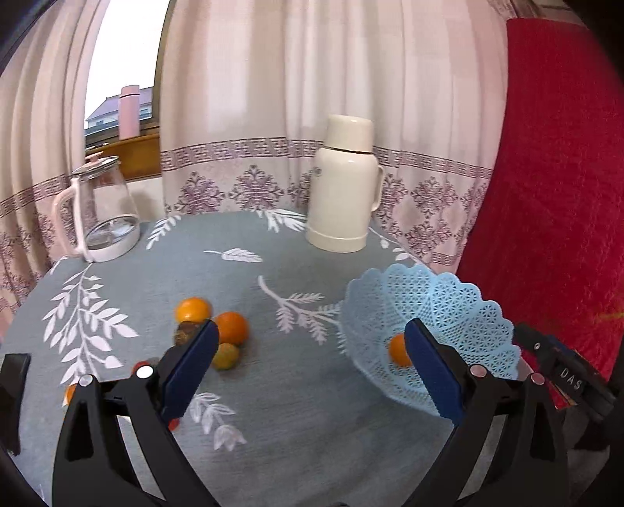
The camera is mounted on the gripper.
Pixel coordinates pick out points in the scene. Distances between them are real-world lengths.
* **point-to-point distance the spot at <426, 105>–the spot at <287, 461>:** 35.2 inches
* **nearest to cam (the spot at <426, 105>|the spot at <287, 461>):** The spot at <287, 461>
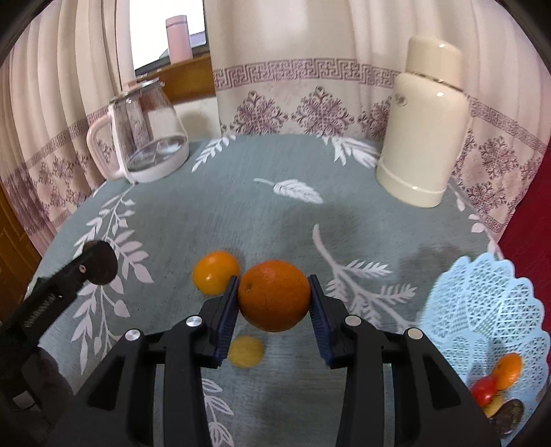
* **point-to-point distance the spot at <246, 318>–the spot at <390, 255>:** 6.7 inches
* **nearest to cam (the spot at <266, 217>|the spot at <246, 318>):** The spot at <246, 318>
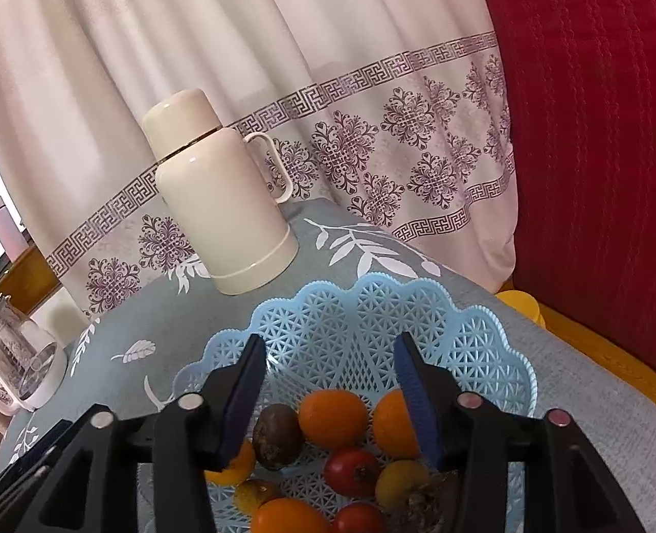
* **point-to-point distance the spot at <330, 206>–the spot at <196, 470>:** 18.6 inches
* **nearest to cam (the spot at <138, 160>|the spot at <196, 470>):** The spot at <196, 470>
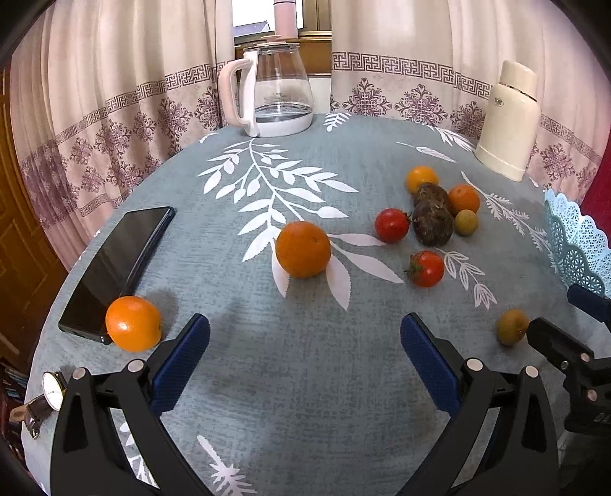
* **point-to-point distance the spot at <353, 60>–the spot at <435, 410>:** 24.9 inches
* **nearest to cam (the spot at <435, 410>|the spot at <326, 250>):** The spot at <435, 410>
